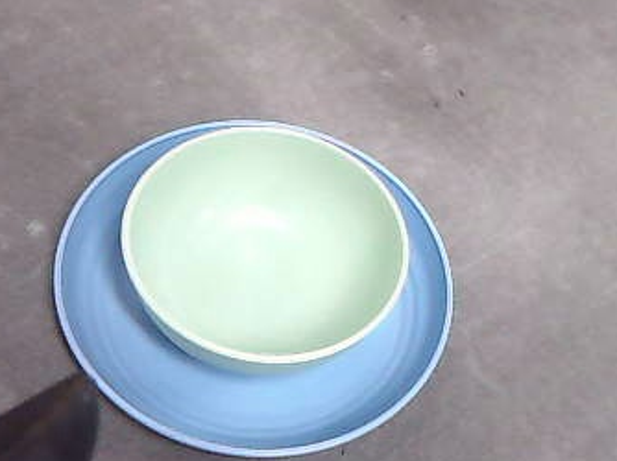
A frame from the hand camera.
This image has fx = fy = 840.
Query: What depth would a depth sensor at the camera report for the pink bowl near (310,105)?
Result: I don't see the pink bowl anywhere in the frame.
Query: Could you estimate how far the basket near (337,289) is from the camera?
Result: No basket in view, so I can't say.
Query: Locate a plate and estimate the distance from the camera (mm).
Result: (239,404), 410 millimeters
